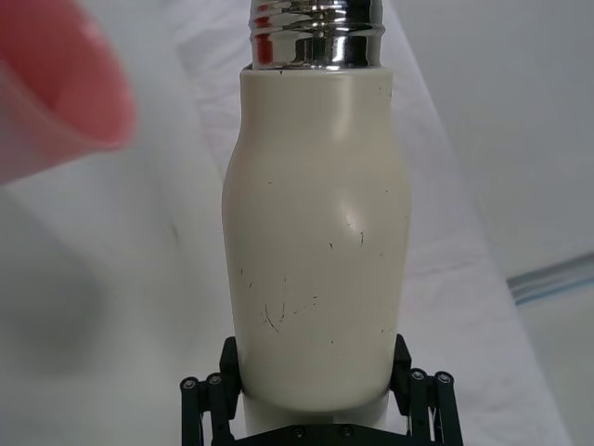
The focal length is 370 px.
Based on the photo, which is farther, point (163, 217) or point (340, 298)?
point (163, 217)

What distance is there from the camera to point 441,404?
0.139 meters

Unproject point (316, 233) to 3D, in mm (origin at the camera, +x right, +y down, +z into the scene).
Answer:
(5, 1, 110)

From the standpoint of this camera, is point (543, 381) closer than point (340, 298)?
No

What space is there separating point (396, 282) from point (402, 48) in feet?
1.578

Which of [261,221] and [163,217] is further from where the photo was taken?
[163,217]

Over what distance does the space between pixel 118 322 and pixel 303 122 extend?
18.0cm

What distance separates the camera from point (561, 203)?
0.679m

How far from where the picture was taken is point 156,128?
360 millimetres

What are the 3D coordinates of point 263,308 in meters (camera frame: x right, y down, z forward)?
(-0.013, 0.028, 0.128)

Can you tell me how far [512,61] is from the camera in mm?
688

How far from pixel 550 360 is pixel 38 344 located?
2.638 ft

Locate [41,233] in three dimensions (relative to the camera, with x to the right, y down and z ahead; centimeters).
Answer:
(-13.4, 0.2, 18.7)

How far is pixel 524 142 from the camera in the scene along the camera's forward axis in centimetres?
68.9

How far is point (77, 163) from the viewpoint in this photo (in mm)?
233

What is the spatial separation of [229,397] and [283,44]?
0.428 feet

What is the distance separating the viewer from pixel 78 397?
17.4 cm

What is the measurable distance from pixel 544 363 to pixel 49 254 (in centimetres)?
80.3

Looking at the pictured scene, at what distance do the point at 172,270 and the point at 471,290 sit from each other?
387mm

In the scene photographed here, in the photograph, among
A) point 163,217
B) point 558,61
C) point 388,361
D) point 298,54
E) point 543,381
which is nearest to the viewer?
point 298,54

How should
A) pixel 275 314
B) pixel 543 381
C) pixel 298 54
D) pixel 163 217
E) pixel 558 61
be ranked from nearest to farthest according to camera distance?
pixel 298 54 → pixel 275 314 → pixel 163 217 → pixel 543 381 → pixel 558 61

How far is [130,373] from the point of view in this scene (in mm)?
211

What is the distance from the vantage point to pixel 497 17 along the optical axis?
691 mm
